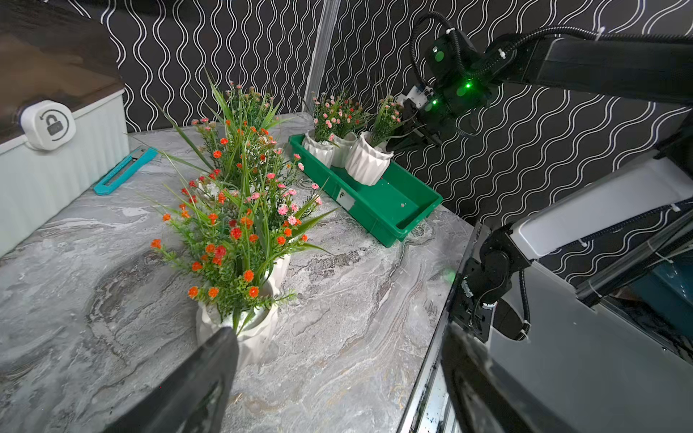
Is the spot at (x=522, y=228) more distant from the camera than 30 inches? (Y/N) N
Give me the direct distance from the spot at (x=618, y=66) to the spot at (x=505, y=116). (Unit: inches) 13.2 inches
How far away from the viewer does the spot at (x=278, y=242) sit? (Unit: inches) 9.6 inches
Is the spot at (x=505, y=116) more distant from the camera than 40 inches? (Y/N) N
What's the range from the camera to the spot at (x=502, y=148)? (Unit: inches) 25.8 inches
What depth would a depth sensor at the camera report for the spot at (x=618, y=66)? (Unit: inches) 11.9 inches
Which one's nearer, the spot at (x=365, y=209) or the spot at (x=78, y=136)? the spot at (x=78, y=136)
